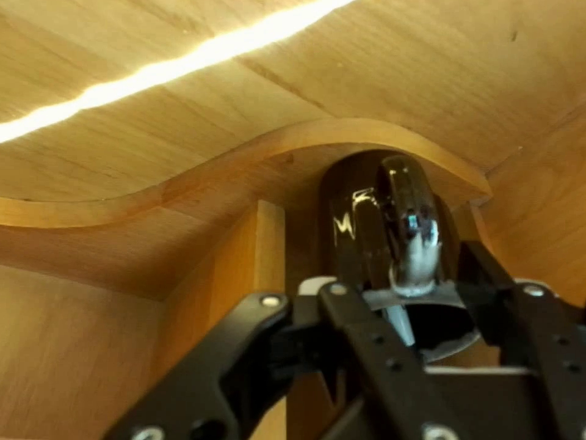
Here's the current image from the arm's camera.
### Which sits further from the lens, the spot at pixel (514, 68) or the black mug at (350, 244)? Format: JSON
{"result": "spot at pixel (514, 68)"}

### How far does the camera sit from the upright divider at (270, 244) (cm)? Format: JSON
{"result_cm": 23.6}

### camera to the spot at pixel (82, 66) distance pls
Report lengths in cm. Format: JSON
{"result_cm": 20.3}

